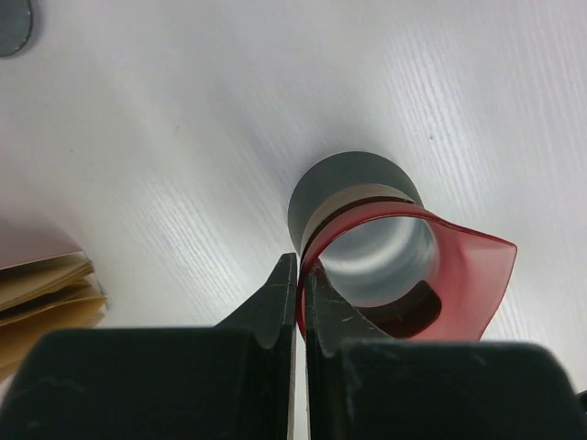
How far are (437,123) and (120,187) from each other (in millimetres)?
217

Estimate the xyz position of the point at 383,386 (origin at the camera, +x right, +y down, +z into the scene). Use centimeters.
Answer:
(0.7, 1.4, 3.1)

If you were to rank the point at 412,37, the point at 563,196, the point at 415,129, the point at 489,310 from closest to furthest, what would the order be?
the point at 489,310 → the point at 412,37 → the point at 415,129 → the point at 563,196

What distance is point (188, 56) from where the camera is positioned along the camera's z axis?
21.5cm

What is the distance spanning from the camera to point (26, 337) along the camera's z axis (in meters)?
0.213

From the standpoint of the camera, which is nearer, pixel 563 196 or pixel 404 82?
pixel 404 82

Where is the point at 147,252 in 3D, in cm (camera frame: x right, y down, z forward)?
(-10.8, 2.3, 25.6)

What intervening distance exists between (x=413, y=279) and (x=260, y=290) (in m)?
0.114

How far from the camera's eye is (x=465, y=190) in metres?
0.258

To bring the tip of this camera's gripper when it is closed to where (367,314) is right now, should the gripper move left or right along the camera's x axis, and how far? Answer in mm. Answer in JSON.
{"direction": "right", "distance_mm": 35}

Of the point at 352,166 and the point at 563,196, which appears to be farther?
the point at 563,196

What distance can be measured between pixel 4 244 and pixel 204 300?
143mm

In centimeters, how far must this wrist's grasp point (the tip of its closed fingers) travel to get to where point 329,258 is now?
11.5

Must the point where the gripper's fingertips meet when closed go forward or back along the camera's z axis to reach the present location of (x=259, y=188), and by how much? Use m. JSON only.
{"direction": "forward", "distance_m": 0.097}

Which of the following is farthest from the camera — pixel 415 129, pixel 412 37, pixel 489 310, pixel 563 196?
pixel 563 196

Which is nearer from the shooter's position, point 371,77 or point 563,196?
point 371,77

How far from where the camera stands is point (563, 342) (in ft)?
1.039

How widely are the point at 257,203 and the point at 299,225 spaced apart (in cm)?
3.4

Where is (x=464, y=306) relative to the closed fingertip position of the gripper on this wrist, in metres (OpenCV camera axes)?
(0.072, 0.018, 0.006)

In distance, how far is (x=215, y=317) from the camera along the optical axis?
0.279 metres

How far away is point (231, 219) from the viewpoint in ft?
0.829

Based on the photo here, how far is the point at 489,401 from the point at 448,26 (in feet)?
0.804

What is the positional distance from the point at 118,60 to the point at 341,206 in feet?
0.534

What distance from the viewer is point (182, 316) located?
27.7 cm

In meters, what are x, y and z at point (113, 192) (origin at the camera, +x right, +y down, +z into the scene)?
(-0.125, -0.019, 0.240)

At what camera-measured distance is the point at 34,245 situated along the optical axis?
0.815 feet

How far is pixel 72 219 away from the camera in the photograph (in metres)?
0.244
